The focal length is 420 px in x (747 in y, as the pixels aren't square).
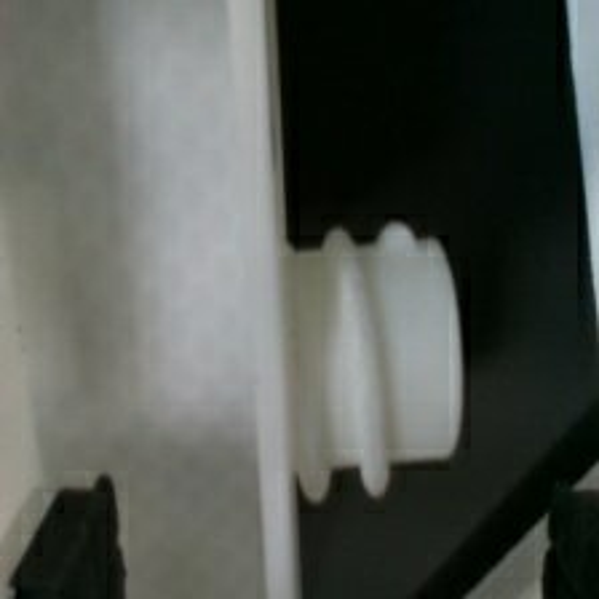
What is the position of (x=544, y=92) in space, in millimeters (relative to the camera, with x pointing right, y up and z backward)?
(52, 25, -92)

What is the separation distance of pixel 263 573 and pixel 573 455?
0.272 feet

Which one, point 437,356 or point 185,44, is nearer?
point 437,356

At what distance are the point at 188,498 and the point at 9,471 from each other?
44 mm

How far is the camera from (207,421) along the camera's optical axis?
0.104 meters

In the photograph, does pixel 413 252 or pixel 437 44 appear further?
pixel 437 44

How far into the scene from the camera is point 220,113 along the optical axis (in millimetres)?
90

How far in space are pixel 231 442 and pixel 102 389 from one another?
3.1 centimetres

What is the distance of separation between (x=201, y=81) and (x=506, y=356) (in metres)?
0.080

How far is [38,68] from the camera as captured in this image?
87 mm

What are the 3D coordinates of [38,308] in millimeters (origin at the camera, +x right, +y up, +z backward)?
(-61, -2, -97)

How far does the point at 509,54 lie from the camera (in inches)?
3.56

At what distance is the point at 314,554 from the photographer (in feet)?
0.373

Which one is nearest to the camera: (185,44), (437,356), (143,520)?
(437,356)

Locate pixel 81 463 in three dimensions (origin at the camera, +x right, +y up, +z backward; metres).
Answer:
(-0.055, -0.024, -0.105)

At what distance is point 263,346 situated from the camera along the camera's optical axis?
59 millimetres

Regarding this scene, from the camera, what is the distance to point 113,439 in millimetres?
104

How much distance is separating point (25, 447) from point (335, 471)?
0.077m

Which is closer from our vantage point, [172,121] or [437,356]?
[437,356]

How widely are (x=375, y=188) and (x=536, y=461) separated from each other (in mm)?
60

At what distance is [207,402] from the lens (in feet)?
0.339

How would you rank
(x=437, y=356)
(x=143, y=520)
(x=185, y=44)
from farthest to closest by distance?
(x=143, y=520) → (x=185, y=44) → (x=437, y=356)

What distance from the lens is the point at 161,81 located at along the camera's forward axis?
8.8 cm
